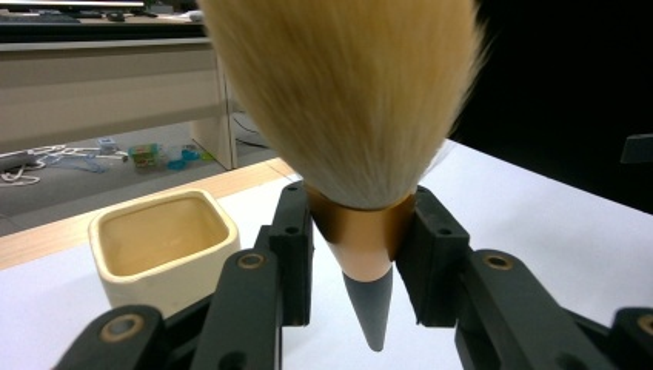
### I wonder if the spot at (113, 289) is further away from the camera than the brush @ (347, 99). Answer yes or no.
yes

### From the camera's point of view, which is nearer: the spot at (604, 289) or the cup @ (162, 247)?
cup @ (162, 247)

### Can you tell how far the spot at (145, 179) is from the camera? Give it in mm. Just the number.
1669

